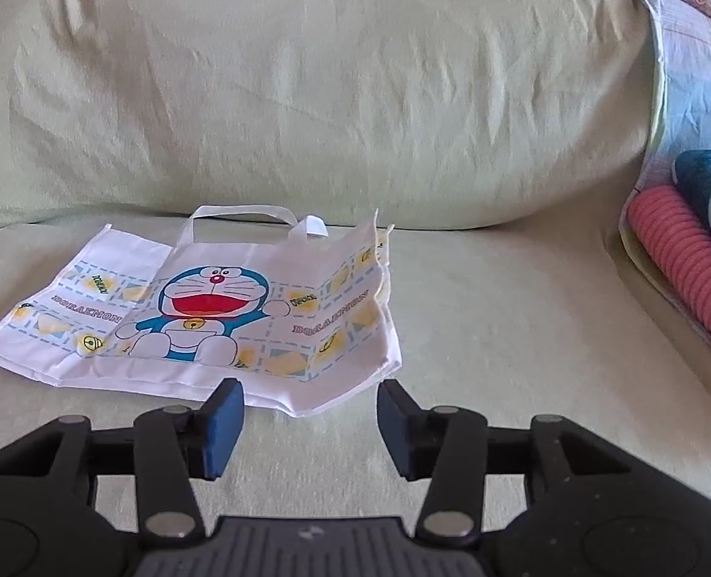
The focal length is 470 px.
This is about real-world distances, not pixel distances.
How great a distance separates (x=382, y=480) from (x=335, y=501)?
0.04m

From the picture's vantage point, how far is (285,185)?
690mm

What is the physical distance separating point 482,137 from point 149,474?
671 millimetres

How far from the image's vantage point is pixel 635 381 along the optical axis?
432mm

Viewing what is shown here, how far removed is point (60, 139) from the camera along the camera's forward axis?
0.65 metres

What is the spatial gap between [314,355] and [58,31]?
2.220 feet

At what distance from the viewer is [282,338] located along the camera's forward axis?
42.4 cm

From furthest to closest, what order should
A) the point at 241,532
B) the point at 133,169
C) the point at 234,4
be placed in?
the point at 133,169 > the point at 234,4 > the point at 241,532

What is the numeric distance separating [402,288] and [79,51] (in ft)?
2.04

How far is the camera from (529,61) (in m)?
0.59

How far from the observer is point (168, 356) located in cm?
38.6

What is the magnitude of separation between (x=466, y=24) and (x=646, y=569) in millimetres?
685

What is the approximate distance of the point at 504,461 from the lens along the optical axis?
0.09 meters

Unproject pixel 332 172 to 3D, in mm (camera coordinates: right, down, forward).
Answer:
(-32, -169, 678)

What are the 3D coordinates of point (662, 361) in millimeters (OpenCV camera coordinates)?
(359, 86, 463)

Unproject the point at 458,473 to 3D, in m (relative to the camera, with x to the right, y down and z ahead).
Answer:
(0.017, 0.029, 0.070)

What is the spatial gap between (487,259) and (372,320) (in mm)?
331

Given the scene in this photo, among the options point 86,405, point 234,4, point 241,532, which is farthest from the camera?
point 234,4

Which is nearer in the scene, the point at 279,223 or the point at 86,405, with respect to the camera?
the point at 86,405

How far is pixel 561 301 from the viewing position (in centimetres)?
56.2

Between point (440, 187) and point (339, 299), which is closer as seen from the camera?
point (339, 299)

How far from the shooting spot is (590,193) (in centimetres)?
69.1

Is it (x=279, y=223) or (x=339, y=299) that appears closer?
(x=339, y=299)
